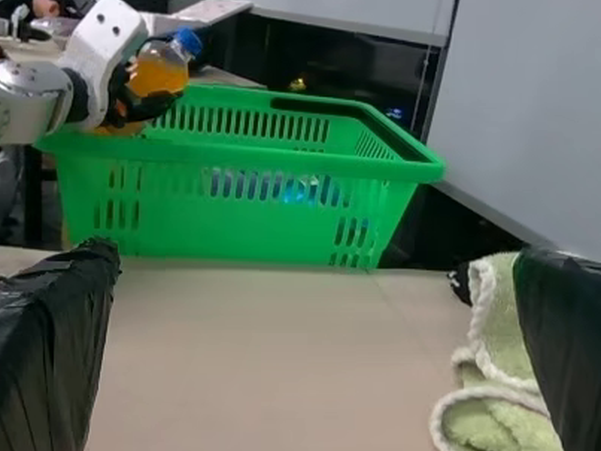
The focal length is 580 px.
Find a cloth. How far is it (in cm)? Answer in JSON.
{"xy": [491, 424], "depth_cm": 34.7}
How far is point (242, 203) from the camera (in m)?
0.578
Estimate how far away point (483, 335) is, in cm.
38.9
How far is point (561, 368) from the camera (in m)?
0.085
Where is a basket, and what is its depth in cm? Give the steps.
Position in the image: (246, 175)
Endpoints: (57, 164), (418, 184)
Apparent size = √((418 - 57)² + (184 - 164)²) = 362 px
Physical size ≈ 35.3 cm
Depth = focal length · physical size / apparent size = 580 · 35.3 / 362 = 56.6 cm
